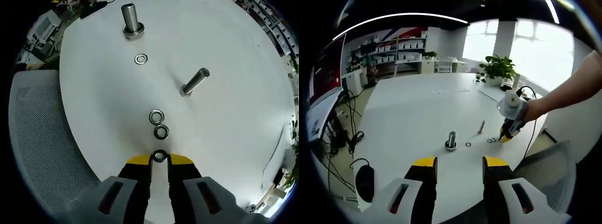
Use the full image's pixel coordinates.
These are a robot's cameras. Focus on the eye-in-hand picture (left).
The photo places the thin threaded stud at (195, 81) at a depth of 0.09m.
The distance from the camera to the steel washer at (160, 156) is 0.12m.
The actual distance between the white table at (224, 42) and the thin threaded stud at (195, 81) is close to 0.17m.
